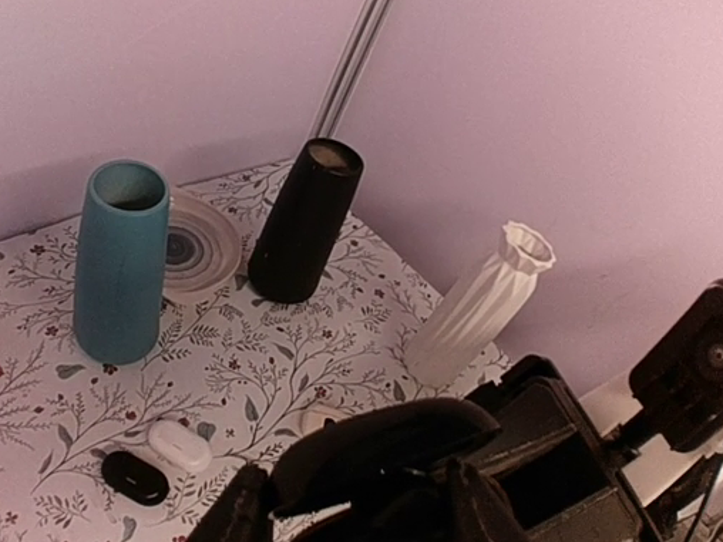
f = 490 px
**Question:** Need depth of the case at (390,438) from the camera.
**Answer:** About 9.1 cm.

**Question:** Need depth of the spot at pixel (511,389) from the camera.
**Answer:** About 17.2 cm.

**Question:** Need depth of the spot at pixel (315,66) from the camera.
**Answer:** About 74.5 cm.

**Question:** Need depth of the spot at pixel (73,326) from the camera.
**Answer:** About 47.7 cm.

**Question:** Need depth of the spot at pixel (152,9) from the camera.
**Answer:** About 45.9 cm.

**Question:** Need depth of the spot at pixel (389,505) from the camera.
**Answer:** About 9.1 cm.

**Question:** What's the camera's distance to the spot at pixel (652,322)?
**Answer:** About 62.3 cm.

